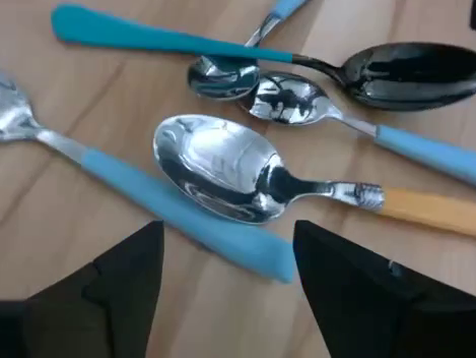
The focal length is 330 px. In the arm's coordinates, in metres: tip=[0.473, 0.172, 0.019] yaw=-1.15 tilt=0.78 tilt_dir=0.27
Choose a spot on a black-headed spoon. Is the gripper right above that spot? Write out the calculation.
Black-headed spoon: at (419, 70)
Where the gripper would land: (222, 239)
Offset right in the picture ≈ 0.088 m
Offset up in the picture ≈ 0.075 m
Picture right, in the arm's axes = (cos(yaw), sin(yaw)) = (cos(-1.15), sin(-1.15)) = (0.408, -0.913)
Picture up, in the arm's axes = (-sin(yaw), cos(yaw)) = (0.913, 0.408)
Move = offset right · picture right + offset up · picture up = 0.088 · (0.408, -0.913) + 0.075 · (0.913, 0.408) = (0.104, -0.050) m
Target = tip + move = (0.473, 0.172) + (0.104, -0.050) = (0.577, 0.122) m
Length of the move = √(0.104² + (-0.050)²) = 0.115 m
Lined up (within 0.02 m)? 0.115 ≥ 0.02, so no
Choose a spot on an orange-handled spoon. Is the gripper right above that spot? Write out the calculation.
Orange-handled spoon: at (256, 183)
Where the gripper would land: (222, 239)
Offset right in the picture ≈ 0.010 m
Offset up in the picture ≈ 0.017 m
Picture right, in the arm's axes = (cos(yaw), sin(yaw)) = (cos(-1.15), sin(-1.15)) = (0.408, -0.913)
Picture up, in the arm's axes = (-sin(yaw), cos(yaw)) = (0.913, 0.408)
Move = offset right · picture right + offset up · picture up = 0.010 · (0.408, -0.913) + 0.017 · (0.913, 0.408) = (0.020, -0.002) m
Target = tip + move = (0.473, 0.172) + (0.020, -0.002) = (0.493, 0.170) m
Length of the move = √(0.020² + (-0.002)²) = 0.02010 m
Lined up (within 0.02 m)? 0.02010 ≥ 0.02, so no
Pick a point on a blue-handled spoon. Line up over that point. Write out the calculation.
Blue-handled spoon: at (73, 154)
Where the gripper would land: (222, 239)
Offset right in the picture ≈ -0.057 m
Offset up in the picture ≈ 0.030 m
Picture right, in the arm's axes = (cos(yaw), sin(yaw)) = (cos(-1.15), sin(-1.15)) = (0.408, -0.913)
Picture up, in the arm's axes = (-sin(yaw), cos(yaw)) = (0.913, 0.408)
Move = offset right · picture right + offset up · picture up = -0.057 · (0.408, -0.913) + 0.030 · (0.913, 0.408) = (0.004, 0.064) m
Target = tip + move = (0.473, 0.172) + (0.004, 0.064) = (0.477, 0.236) m
Length of the move = √(0.004² + 0.064²) = 0.064 m
Lined up before moving (within 0.02 m)? 0.064 ≥ 0.02, so no
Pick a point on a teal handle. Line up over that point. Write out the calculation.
Teal handle: at (164, 38)
Where the gripper would land: (222, 239)
Offset right in the picture ≈ -0.024 m
Offset up in the picture ≈ 0.090 m
Picture right, in the arm's axes = (cos(yaw), sin(yaw)) = (cos(-1.15), sin(-1.15)) = (0.408, -0.913)
Picture up, in the arm's axes = (-sin(yaw), cos(yaw)) = (0.913, 0.408)
Move = offset right · picture right + offset up · picture up = -0.024 · (0.408, -0.913) + 0.090 · (0.913, 0.408) = (0.072, 0.059) m
Target = tip + move = (0.473, 0.172) + (0.072, 0.059) = (0.545, 0.231) m
Length of the move = √(0.072² + 0.059²) = 0.093 m
Lined up before moving (within 0.02 m)? 0.093 ≥ 0.02, so no
